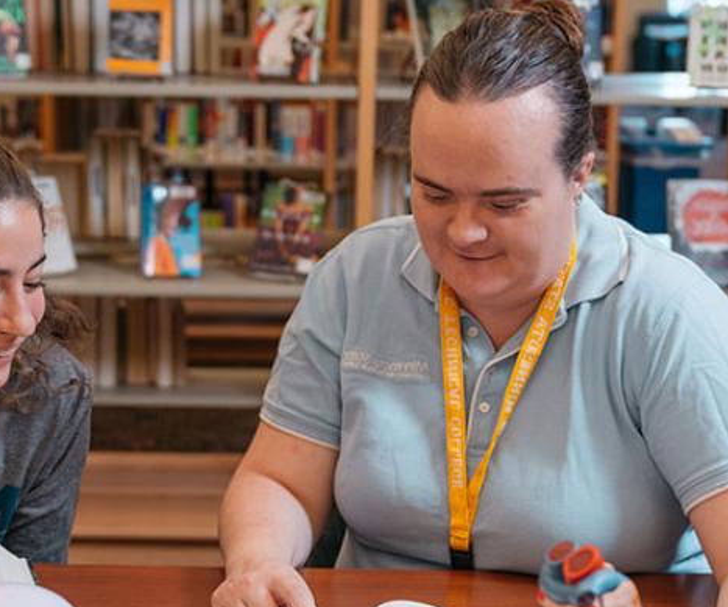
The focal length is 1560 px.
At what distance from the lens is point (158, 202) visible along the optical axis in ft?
12.0

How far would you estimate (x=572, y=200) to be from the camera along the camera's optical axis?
177 cm

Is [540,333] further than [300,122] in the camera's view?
No

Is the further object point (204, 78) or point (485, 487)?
point (204, 78)

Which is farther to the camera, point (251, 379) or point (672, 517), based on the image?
point (251, 379)

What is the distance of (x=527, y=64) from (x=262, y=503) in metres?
0.57

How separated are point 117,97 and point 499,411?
95.2 inches

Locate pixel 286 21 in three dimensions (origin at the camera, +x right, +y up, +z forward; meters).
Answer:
(-0.18, 0.65, 3.63)

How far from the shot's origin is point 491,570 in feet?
5.72

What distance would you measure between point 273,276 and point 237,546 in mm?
2047

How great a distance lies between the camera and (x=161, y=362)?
3.92 meters

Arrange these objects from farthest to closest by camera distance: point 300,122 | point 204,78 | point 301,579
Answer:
point 300,122 → point 204,78 → point 301,579

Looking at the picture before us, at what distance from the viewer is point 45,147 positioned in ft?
17.2

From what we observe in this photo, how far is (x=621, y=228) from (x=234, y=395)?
6.79ft

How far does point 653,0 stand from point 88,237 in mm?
9157

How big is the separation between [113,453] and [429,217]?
2345 mm

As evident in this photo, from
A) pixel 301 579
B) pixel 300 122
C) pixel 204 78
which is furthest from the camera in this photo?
pixel 300 122

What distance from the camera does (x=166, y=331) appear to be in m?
3.90

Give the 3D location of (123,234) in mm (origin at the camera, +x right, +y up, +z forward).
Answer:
(-614, 176, 3976)

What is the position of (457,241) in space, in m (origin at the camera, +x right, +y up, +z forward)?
(0.10, 0.07, 1.71)

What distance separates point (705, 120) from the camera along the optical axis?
35.9 feet

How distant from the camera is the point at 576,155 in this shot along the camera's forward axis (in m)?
1.77

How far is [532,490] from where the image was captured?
5.67ft
